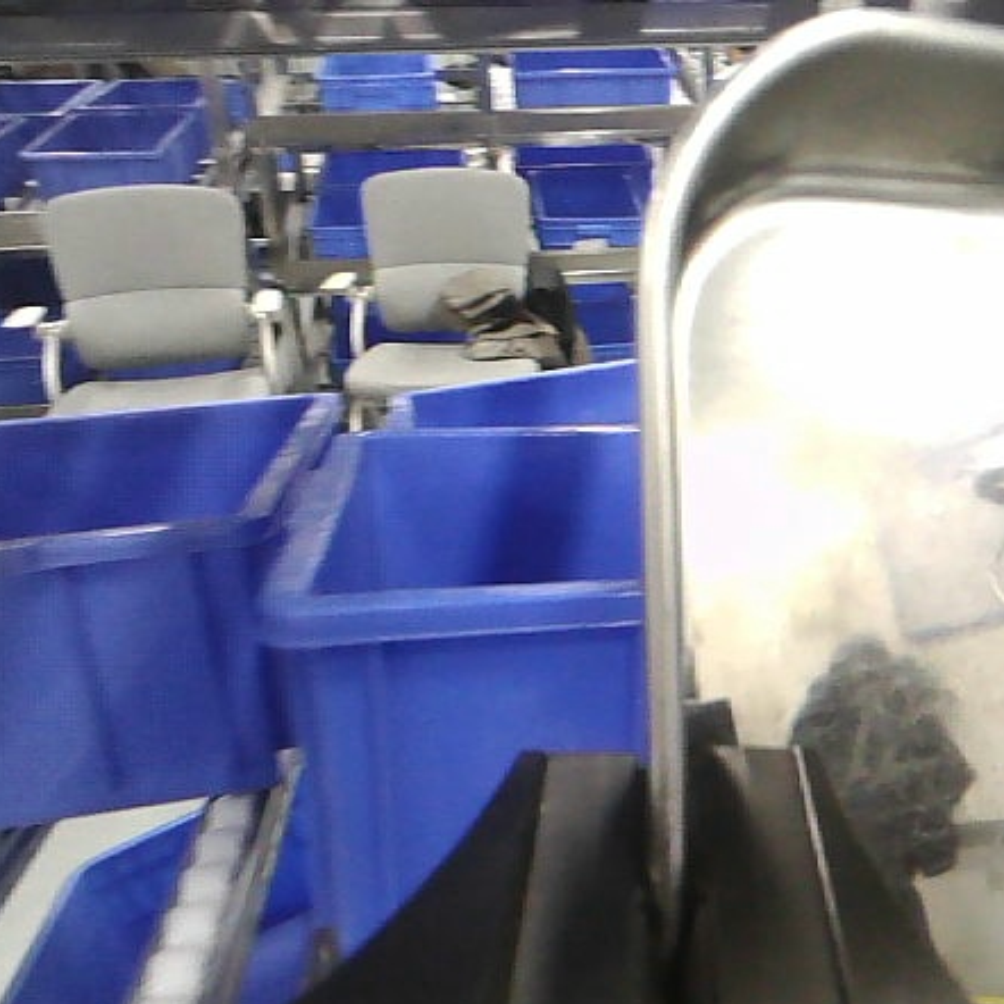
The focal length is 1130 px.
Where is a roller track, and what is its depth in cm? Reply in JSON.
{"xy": [180, 975], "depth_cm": 53.7}
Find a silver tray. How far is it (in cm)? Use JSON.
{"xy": [950, 455], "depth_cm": 17.1}
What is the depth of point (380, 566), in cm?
79.2
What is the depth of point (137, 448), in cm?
89.1
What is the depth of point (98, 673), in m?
0.622
